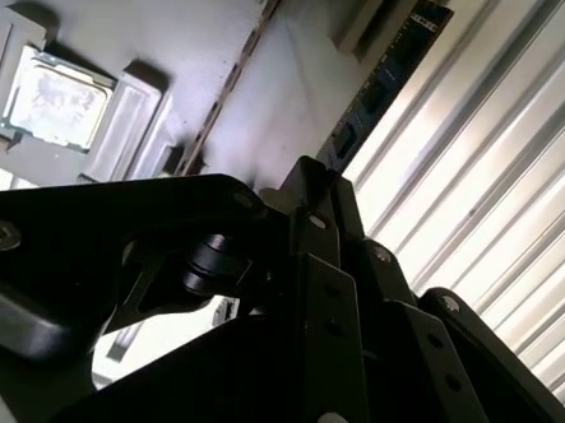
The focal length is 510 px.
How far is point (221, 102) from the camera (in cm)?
21.1
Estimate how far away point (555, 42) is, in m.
0.21
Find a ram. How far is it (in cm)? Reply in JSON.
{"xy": [388, 68], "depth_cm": 15.0}
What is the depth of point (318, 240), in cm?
11.1
